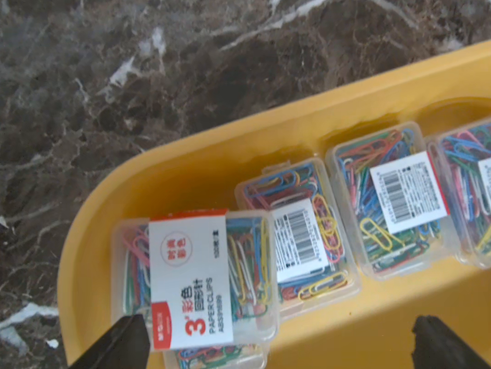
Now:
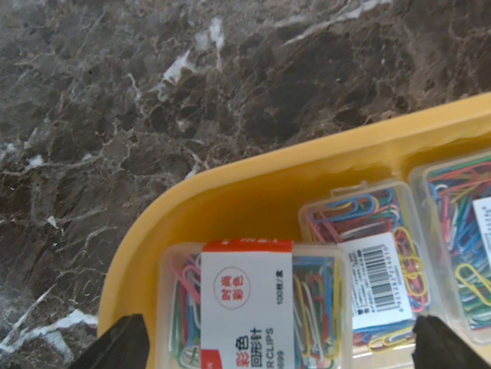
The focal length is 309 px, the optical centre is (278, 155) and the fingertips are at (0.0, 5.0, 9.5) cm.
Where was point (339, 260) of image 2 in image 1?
[266, 220]
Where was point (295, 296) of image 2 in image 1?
[230, 251]
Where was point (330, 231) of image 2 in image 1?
[261, 202]
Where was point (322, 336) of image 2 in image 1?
[254, 283]
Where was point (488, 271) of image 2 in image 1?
[384, 223]
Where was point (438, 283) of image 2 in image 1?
[348, 236]
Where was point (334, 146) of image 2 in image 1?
[254, 125]
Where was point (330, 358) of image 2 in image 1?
[264, 303]
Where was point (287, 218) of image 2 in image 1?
[226, 195]
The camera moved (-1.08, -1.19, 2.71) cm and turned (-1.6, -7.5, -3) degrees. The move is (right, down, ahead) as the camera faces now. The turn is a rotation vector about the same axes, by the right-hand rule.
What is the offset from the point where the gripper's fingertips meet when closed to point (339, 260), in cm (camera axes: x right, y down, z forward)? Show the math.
Same point in image 1: (266, 220)
Lens distortion: small
With the camera's turn undone = (266, 220) rotated by (1.6, 7.5, 3) degrees = (303, 212)
Parallax in y = 212 - 260 = -48 px
Pixels from centre = 212 - 155 = 57 px
Depth = (focal length × move down - pixels from centre × move ahead) / parallax = (309 × (-1.19) - 57 × 2.71) / (-48) = (-367.71 - 154.47) / (-48) = -522.18 / (-48) = 10.9 cm
Right of the camera ≈ 2.2 cm
Down from the camera ≈ 3.4 cm
From the fingertips = (right, down, depth) - fingertips = (2.2, 3.4, 10.9) - (0.0, 5.0, 9.5) = (2.2, -1.6, 1.4) cm
If I closed now, would that point be between the fingertips? no
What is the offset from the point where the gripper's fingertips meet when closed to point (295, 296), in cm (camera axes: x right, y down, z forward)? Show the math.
Same point in image 1: (230, 251)
Lens distortion: small
With the camera's turn undone = (230, 251) rotated by (1.6, 7.5, 3) degrees = (266, 239)
Parallax in y = 239 - 296 = -57 px
Pixels from centre = 239 - 155 = 84 px
Depth = (focal length × move down - pixels from centre × move ahead) / parallax = (309 × (-1.19) - 84 × 2.71) / (-57) = (-367.71 - 227.64) / (-57) = -595.35 / (-57) = 10.4 cm
Right of the camera ≈ 0.6 cm
Down from the camera ≈ 4.5 cm
From the fingertips = (right, down, depth) - fingertips = (0.6, 4.5, 10.4) - (0.0, 5.0, 9.5) = (0.6, -0.5, 0.9) cm
If I closed now, would that point be between the fingertips? maybe
